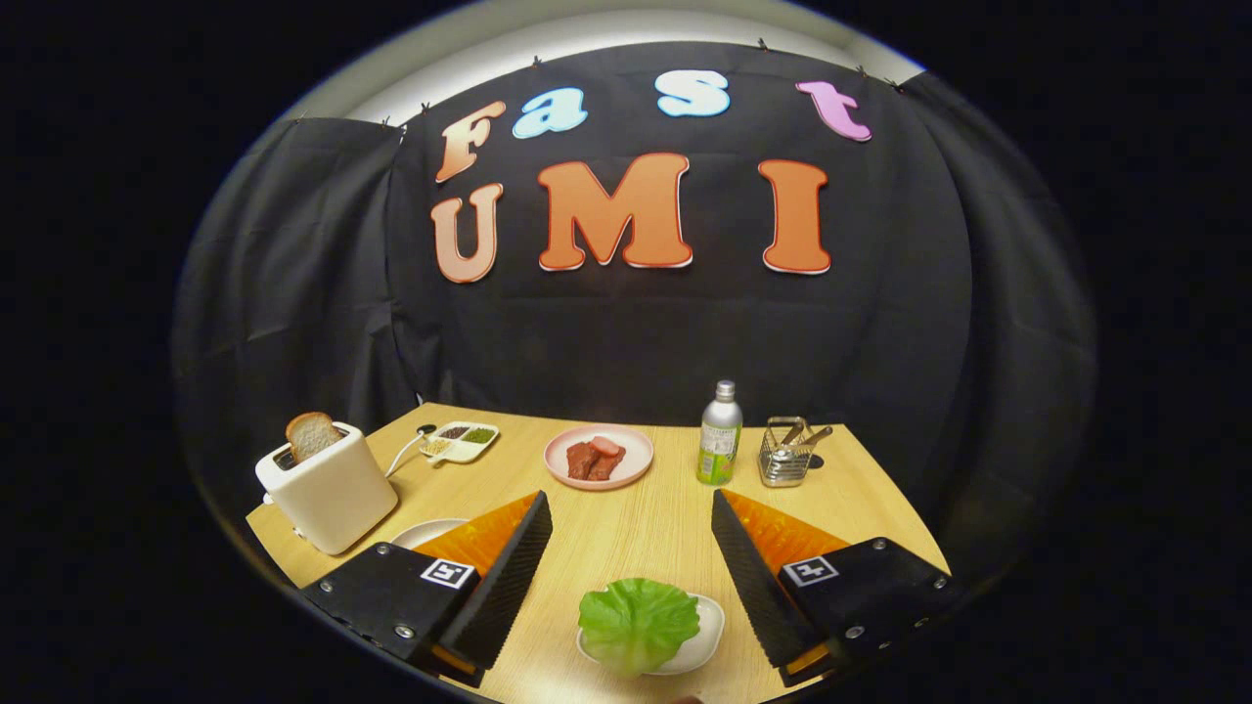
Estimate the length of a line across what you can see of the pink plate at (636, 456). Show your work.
Actual size ≈ 20.2 cm
Edge pixels: (545, 460), (653, 454)
Apparent size = √((653 − 545)² + (460 − 454)²) = 108 px
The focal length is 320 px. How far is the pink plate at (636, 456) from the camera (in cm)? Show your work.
Distance = focal length × actual size / apparent size = 320 × 20.2 / 108 = 59.9 cm
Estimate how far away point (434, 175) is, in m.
0.768
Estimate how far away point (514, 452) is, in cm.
60.5
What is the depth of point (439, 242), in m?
0.844
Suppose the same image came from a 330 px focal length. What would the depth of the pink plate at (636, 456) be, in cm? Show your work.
Distance = focal length × actual size / apparent size = 330 × 20.2 / 108 = 61.7 cm
